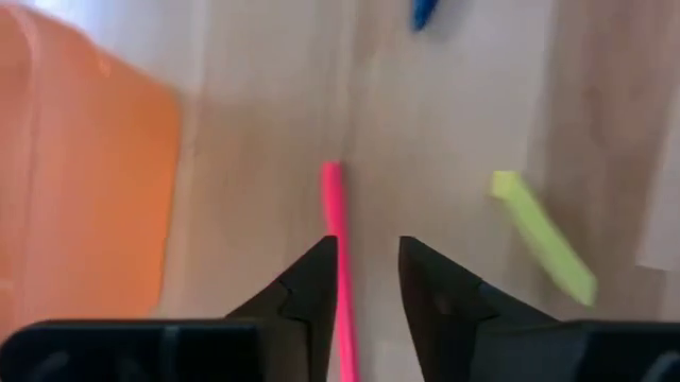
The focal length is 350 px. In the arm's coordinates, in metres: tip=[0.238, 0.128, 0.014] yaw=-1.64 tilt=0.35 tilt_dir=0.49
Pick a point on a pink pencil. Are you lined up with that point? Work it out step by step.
Pink pencil: at (332, 171)
Spot straight below the gripper: (383, 235)
Offset right in the image ~ -0.021 m
Offset up in the image ~ 0.027 m
Image right, in the arm's axes = (cos(yaw), sin(yaw)) = (cos(-1.64), sin(-1.64)) = (-0.069, -0.998)
Image up, in the arm's axes = (-sin(yaw), cos(yaw)) = (0.998, -0.069)
Move = offset right * image right + offset up * image up = -0.021 * (-0.069, -0.998) + 0.027 * (0.998, -0.069) = (0.028, 0.019) m
New position = tip + move = (0.238, 0.128) + (0.028, 0.019) = (0.266, 0.147) m
Length of the move = sqrt(0.028**2 + 0.019**2) = 0.034 m
Lined up (within 0.02 m)? 0.034 >= 0.02, so no
